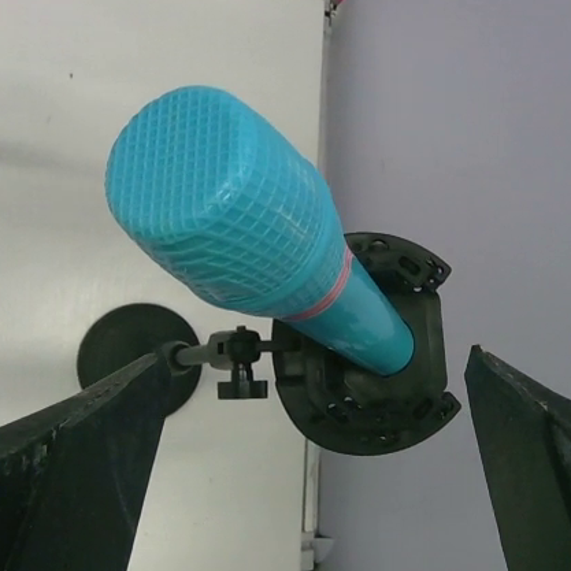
How far is it from the fingertips to the blue microphone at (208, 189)?
=> 2.5 in.
